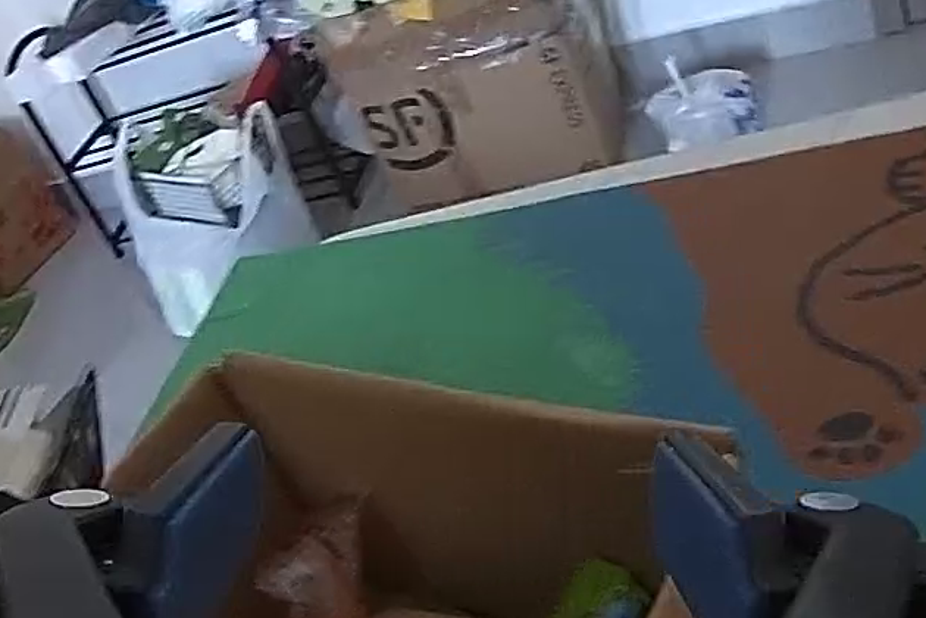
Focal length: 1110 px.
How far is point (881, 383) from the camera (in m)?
0.335
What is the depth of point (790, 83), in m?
1.870
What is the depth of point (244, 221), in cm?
181.1
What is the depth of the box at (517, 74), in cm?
185.0
